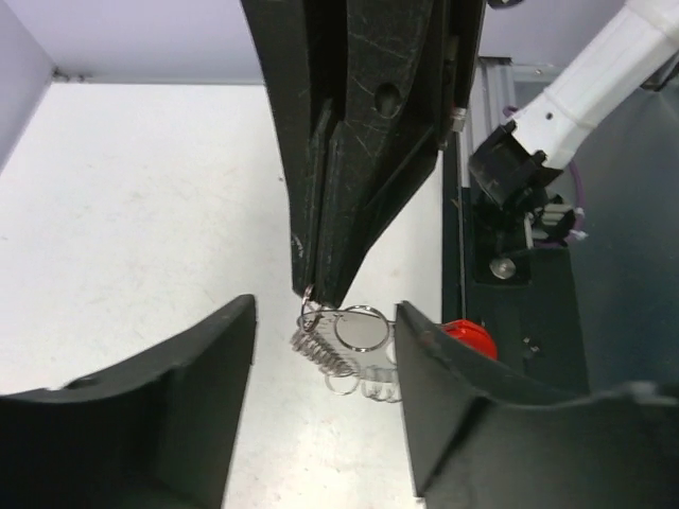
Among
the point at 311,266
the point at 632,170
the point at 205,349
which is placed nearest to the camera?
the point at 205,349

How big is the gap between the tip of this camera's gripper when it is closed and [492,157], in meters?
0.365

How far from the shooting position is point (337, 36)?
112 mm

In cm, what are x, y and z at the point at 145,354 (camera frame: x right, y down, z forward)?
(-4.3, 2.1, 9.2)

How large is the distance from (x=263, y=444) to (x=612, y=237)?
50.9 centimetres

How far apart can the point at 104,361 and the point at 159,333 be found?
74 millimetres

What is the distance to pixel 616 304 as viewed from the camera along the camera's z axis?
0.503m

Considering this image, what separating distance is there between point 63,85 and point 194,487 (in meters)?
0.880

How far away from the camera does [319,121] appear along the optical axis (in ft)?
0.408

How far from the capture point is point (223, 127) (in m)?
0.671

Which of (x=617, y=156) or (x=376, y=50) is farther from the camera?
(x=617, y=156)

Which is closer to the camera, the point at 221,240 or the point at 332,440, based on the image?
the point at 332,440

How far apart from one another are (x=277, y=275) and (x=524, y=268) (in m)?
0.317

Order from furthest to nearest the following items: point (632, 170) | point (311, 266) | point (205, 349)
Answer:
1. point (632, 170)
2. point (311, 266)
3. point (205, 349)

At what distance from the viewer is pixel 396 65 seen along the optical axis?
99mm

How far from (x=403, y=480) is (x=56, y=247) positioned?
559 mm

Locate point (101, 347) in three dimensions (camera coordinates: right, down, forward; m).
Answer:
(-0.300, 0.112, 0.525)

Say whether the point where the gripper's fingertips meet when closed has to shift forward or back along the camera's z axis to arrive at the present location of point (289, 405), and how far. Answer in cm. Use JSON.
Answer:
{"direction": "forward", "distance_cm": 33.0}

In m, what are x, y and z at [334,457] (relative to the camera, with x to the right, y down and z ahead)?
(-0.003, 0.216, 0.452)

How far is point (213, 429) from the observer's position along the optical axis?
104 mm

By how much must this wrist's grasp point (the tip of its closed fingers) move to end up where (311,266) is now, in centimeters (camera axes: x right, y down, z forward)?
(-0.4, -1.4, 0.3)

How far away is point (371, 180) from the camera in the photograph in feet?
0.413

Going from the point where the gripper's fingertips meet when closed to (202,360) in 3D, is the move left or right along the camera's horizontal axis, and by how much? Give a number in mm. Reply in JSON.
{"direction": "left", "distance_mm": 26}

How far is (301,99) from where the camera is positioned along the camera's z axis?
0.120 m

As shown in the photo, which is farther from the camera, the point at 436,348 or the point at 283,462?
the point at 283,462

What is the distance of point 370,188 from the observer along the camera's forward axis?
13.0 cm

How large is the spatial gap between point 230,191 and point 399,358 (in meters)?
0.528
